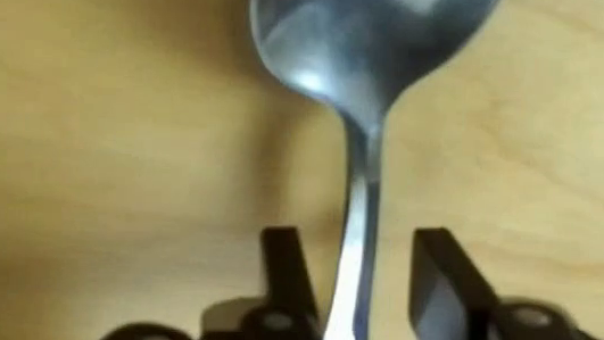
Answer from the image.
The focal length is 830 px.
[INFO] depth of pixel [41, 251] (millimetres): 170
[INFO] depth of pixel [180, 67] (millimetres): 147
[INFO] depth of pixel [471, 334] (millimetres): 141
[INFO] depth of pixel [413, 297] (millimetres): 176
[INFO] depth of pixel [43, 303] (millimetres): 181
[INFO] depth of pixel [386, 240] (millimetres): 187
